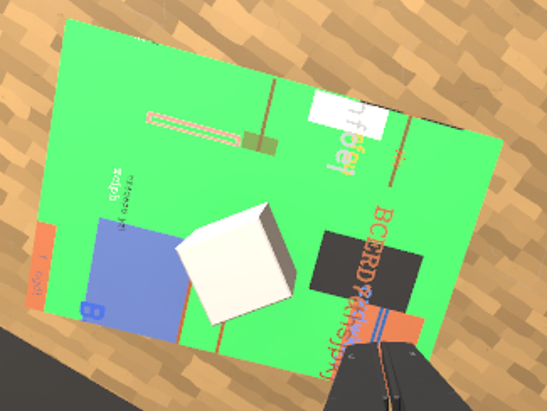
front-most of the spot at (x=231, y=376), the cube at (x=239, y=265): cube at (x=239, y=265)
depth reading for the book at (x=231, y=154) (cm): 26
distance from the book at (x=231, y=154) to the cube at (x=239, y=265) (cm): 6
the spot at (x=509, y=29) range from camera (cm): 26
